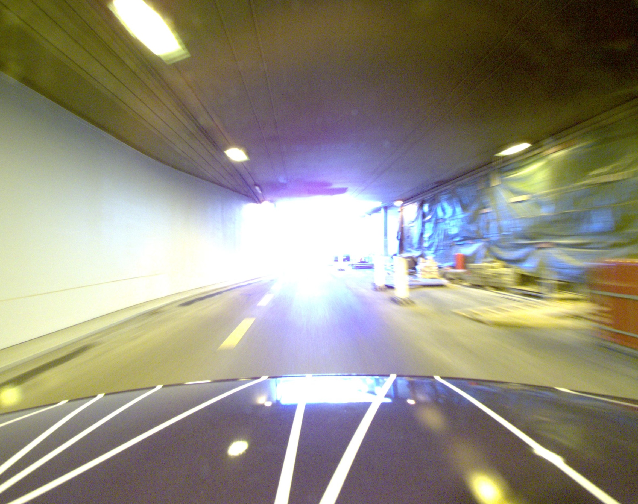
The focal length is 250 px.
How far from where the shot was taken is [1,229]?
369cm

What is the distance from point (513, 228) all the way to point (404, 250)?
8.49 metres

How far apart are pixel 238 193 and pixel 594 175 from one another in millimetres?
11968

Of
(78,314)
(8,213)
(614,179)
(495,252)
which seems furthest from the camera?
(495,252)

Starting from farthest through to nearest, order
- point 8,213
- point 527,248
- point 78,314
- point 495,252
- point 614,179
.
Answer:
point 495,252 → point 527,248 → point 614,179 → point 78,314 → point 8,213

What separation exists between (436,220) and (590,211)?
22.0ft

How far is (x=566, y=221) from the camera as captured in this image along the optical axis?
22.7 feet

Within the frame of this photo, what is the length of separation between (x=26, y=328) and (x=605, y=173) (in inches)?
481

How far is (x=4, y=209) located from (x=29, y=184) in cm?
58

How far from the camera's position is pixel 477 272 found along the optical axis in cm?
851

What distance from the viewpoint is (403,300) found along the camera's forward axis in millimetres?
6792

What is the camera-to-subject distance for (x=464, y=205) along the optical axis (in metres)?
11.0

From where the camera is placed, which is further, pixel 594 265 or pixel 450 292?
pixel 450 292

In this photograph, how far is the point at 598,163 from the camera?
243 inches

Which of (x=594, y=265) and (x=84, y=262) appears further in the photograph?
(x=594, y=265)

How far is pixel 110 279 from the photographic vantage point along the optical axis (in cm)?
586

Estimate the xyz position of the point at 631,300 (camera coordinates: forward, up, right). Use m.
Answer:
(3.34, -0.62, 3.97)

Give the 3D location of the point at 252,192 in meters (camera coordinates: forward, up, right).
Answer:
(11.59, 2.83, -3.17)

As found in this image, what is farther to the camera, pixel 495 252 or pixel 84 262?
pixel 495 252

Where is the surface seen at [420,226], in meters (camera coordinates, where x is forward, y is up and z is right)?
(14.57, 1.49, 5.82)

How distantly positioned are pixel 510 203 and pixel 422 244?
6030 mm

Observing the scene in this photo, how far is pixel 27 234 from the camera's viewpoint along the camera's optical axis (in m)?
4.05

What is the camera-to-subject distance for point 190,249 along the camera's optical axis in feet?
29.9
